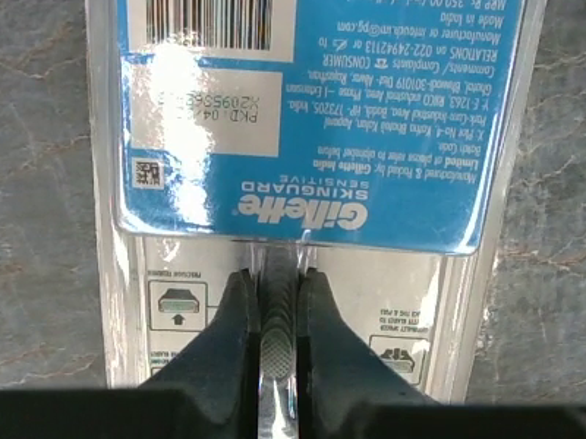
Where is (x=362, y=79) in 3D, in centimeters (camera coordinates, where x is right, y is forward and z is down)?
(1.4, 11.6, -2.8)

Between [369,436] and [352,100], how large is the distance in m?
0.086

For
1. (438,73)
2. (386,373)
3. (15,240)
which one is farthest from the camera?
(15,240)

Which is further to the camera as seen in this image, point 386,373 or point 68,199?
point 68,199

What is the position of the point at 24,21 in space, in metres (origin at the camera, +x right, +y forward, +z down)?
(-0.064, 0.134, -0.047)

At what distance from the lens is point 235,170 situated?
0.124m

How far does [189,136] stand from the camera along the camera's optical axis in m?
0.121

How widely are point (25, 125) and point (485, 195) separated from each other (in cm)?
11.3

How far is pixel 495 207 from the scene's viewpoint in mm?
143

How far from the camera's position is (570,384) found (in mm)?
165

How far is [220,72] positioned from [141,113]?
1.9cm

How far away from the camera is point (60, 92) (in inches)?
5.53

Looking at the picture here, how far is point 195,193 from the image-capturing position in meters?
0.126

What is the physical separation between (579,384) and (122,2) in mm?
157

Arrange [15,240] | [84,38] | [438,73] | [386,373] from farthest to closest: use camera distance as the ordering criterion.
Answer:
[15,240]
[84,38]
[438,73]
[386,373]

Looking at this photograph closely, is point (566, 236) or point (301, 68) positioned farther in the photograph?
point (566, 236)

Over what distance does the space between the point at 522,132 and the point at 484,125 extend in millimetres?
26

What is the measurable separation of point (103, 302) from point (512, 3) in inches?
4.93

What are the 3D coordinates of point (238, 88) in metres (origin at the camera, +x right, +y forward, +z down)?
(-0.011, 0.117, -0.027)

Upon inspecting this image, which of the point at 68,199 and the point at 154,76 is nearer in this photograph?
the point at 154,76

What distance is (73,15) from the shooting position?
0.134m

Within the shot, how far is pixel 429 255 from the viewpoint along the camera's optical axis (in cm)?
14.6

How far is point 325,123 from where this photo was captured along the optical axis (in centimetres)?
12.0
